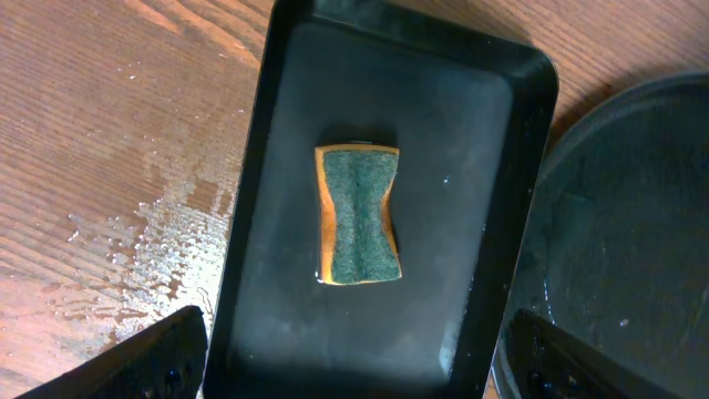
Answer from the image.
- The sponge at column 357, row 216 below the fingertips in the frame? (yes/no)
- no
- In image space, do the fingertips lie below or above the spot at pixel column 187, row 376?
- above
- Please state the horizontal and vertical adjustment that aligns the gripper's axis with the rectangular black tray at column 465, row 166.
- right: 8.1 cm, then down: 2.4 cm
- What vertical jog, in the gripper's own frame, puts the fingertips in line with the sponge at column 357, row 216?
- down: 3.8 cm
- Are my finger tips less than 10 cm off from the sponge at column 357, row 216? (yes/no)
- no
